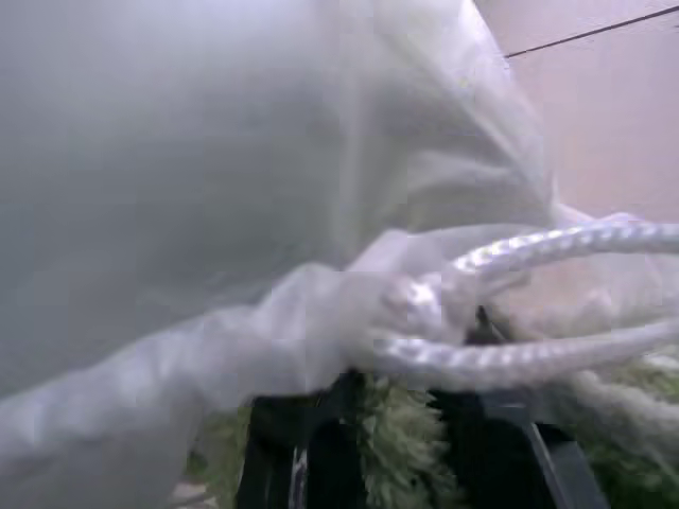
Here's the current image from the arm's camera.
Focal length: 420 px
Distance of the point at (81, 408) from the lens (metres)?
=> 0.110 m.
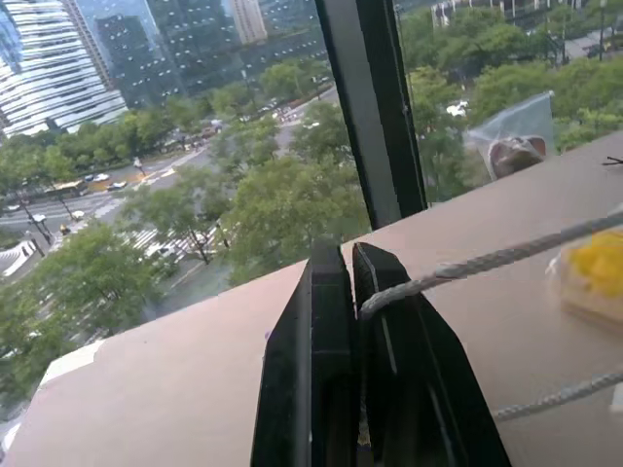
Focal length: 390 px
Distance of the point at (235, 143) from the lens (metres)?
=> 0.910 m.
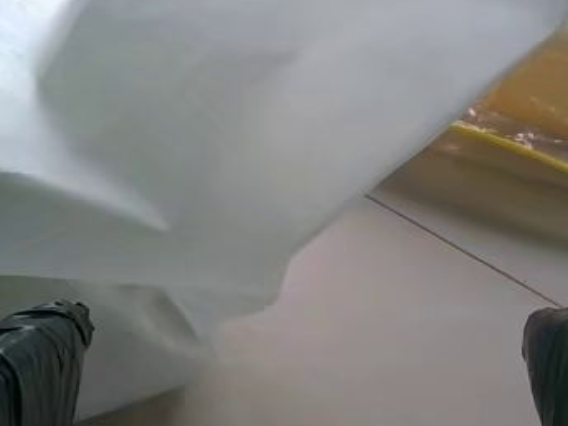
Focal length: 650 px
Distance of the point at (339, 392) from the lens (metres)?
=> 0.183 m.
